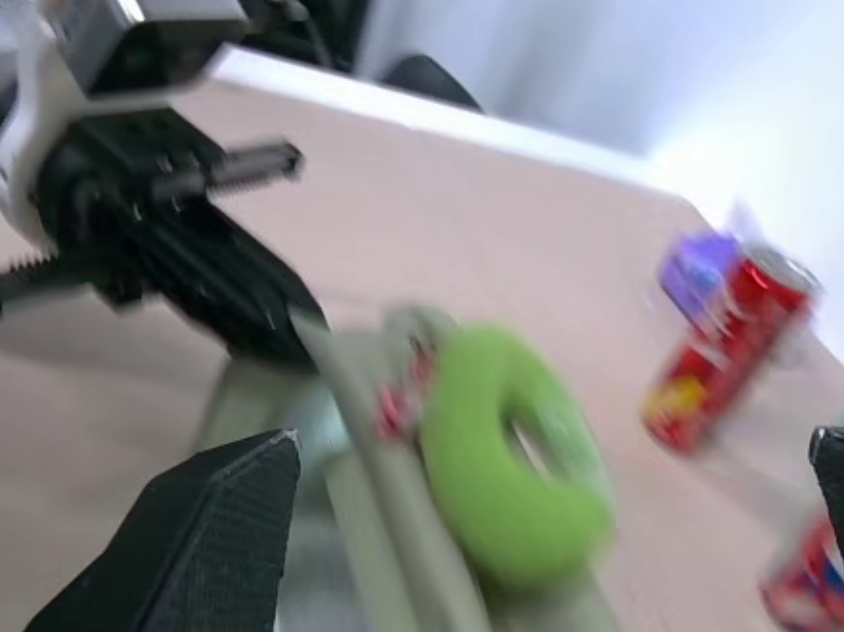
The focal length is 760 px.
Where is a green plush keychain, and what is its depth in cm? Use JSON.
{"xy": [529, 523], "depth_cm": 17.8}
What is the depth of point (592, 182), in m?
0.908
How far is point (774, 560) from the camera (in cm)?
47.3
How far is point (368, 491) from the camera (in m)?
0.199
